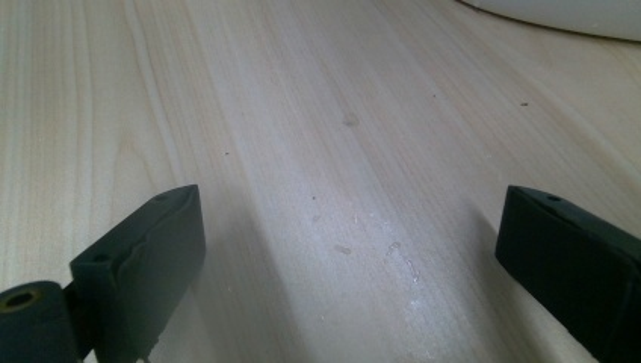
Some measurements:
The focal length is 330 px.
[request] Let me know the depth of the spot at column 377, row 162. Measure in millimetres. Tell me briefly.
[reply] The distance between the lens and the spot at column 377, row 162 is 113 mm.
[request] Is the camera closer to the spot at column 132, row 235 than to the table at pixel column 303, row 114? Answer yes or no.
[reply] yes
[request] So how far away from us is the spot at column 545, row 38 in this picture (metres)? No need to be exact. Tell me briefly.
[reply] The z-distance from the camera to the spot at column 545, row 38 is 0.14 m.
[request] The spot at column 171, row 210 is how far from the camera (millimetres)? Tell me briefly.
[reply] Looking through the camera, the spot at column 171, row 210 is about 73 mm away.
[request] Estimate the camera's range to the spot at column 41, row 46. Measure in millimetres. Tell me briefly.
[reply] The spot at column 41, row 46 is at a depth of 142 mm.
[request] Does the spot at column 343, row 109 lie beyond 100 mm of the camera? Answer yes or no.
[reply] yes
